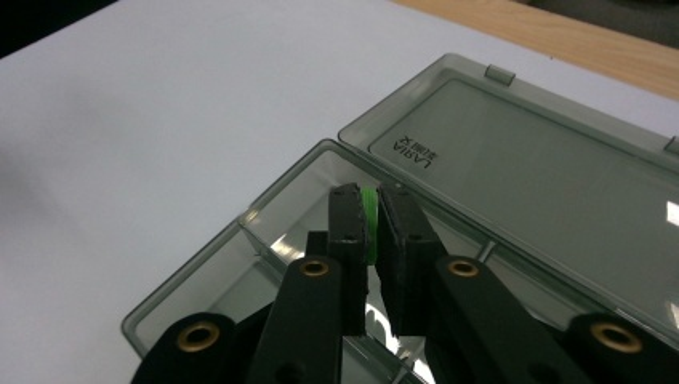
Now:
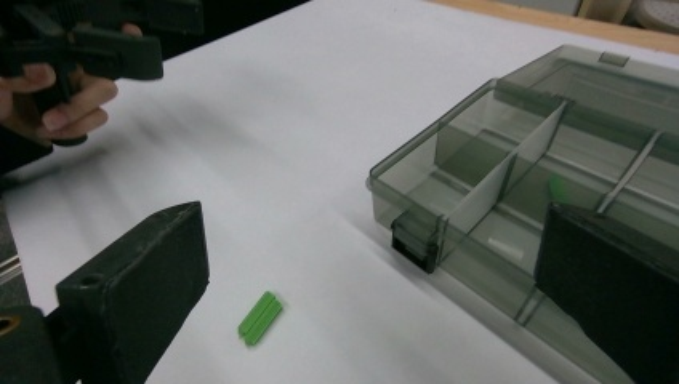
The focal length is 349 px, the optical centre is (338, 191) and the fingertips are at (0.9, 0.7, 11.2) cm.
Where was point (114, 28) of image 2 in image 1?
out of view
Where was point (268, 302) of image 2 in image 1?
out of view
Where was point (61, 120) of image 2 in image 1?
out of view
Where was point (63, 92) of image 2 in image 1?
out of view
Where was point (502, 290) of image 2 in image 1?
out of view
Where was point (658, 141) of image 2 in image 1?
[493, 251]
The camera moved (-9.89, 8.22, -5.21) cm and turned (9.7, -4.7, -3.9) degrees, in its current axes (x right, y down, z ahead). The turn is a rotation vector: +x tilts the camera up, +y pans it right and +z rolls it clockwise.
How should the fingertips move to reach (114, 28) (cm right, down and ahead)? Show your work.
In image 1: out of view, so can't triangulate
Estimated depth ≈ 24.3 cm
Right of the camera ≈ -15.8 cm
Down from the camera ≈ -11.5 cm
From the fingertips = (right, down, depth) - fingertips = (-15.8, -11.5, 24.3) - (0.9, 0.7, 11.2) = (-16.7, -12.2, 13.1) cm
Between the fingers? no
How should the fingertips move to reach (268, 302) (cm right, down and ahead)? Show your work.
In image 1: out of view, so can't triangulate
Estimated depth ≈ 18.3 cm
Right of the camera = (x - centre x) * depth / focal length = (268 - 338) * 18.3 / 349 = -3.7 cm
Down from the camera = (y - centre y) * depth / focal length = (302 - 191) * 18.3 / 349 = 5.8 cm
From the fingertips = (right, down, depth) - fingertips = (-3.7, 5.8, 18.3) - (0.9, 0.7, 11.2) = (-4.6, 5.1, 7.1) cm
Between the fingers? no
